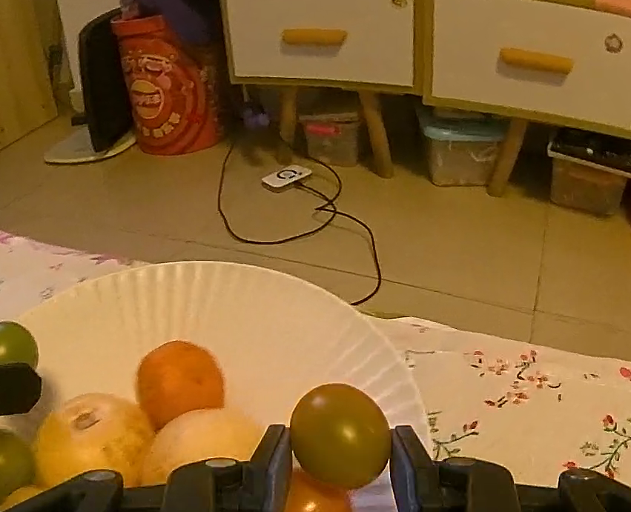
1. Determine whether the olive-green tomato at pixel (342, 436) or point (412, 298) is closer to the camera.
the olive-green tomato at pixel (342, 436)
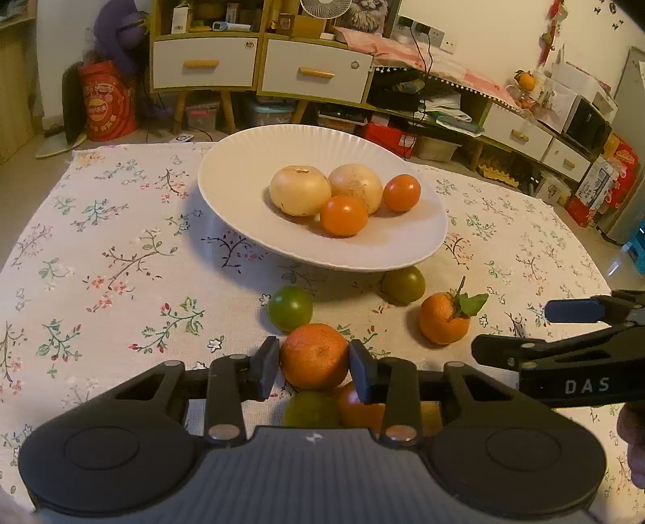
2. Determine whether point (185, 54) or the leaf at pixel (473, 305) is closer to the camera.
the leaf at pixel (473, 305)
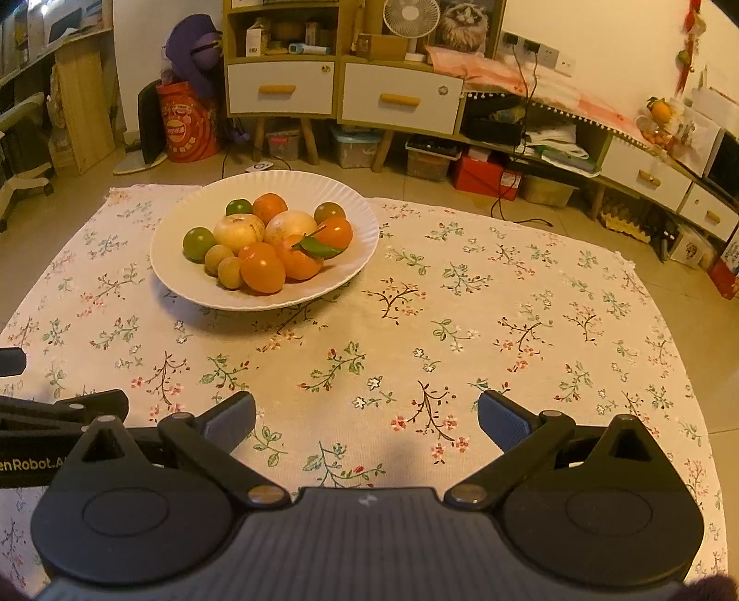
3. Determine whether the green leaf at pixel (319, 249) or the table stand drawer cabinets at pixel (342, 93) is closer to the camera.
the green leaf
